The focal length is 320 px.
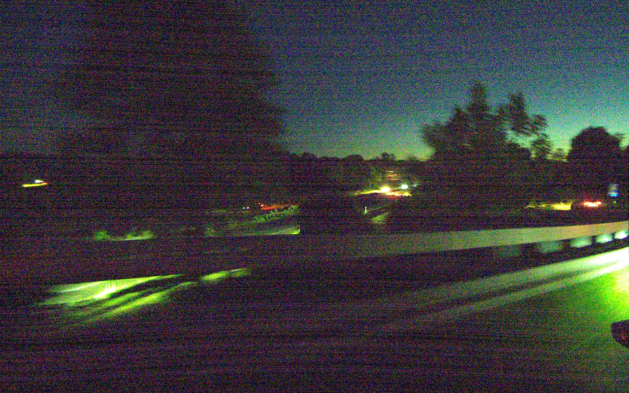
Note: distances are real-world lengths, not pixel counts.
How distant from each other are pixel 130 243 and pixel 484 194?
31856mm

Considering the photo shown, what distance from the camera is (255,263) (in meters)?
12.7

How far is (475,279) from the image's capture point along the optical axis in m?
5.32

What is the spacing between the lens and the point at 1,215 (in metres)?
6.31

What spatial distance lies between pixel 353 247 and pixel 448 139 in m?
6.86

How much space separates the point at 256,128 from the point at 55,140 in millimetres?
6374

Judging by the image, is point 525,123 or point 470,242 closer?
point 525,123

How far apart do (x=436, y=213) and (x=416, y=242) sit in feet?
42.8

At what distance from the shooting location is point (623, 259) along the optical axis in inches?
223

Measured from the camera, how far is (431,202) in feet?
39.3

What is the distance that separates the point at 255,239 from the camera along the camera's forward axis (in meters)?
34.6

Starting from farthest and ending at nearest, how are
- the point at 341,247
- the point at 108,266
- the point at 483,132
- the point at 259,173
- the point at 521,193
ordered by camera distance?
the point at 108,266
the point at 341,247
the point at 259,173
the point at 521,193
the point at 483,132

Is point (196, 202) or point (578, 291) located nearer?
point (578, 291)

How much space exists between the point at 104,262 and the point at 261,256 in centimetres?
2016

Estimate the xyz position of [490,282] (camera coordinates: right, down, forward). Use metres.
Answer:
(2.43, 1.12, 4.51)

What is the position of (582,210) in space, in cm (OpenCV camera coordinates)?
(2784, 115, 3376)

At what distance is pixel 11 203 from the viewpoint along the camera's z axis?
6617mm

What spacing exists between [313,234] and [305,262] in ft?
30.0

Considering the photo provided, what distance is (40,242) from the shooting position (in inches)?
274

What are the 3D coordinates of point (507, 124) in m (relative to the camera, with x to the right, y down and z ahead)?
(6.13, -2.28, 10.36)

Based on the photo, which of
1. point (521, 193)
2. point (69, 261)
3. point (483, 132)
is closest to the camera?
point (69, 261)

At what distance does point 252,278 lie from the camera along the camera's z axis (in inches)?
84.9

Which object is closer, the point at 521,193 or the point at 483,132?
the point at 483,132
